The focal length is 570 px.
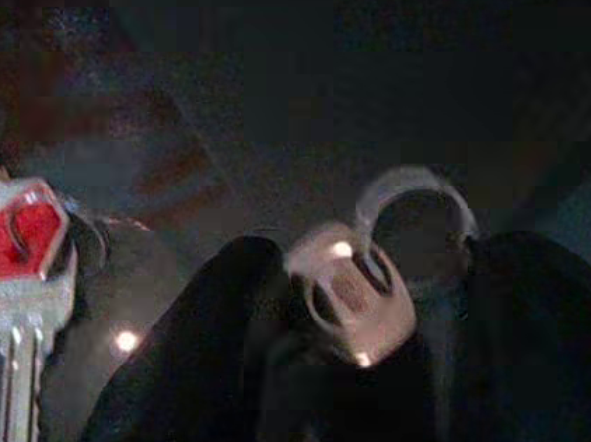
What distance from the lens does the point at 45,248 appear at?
122 millimetres

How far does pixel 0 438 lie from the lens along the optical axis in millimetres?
113

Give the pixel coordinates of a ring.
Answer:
(464, 207)

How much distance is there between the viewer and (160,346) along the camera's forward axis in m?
0.073

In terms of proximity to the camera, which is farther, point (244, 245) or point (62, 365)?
point (62, 365)

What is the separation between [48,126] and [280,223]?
64mm

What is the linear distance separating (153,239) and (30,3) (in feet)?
0.251

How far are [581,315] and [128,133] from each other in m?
0.112

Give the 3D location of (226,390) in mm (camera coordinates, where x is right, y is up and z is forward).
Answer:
(-8, -20, 67)

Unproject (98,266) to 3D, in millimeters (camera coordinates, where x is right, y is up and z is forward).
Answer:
(-44, -10, 131)

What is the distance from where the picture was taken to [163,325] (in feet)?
0.253

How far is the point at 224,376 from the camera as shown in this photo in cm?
6.9

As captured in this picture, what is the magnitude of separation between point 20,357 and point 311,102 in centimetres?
8.6

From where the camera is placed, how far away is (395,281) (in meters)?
0.099

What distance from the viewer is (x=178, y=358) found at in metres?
0.070

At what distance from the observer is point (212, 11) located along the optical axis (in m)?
0.154

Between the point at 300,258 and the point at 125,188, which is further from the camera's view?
the point at 125,188

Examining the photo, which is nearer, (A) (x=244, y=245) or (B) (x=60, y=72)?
(A) (x=244, y=245)
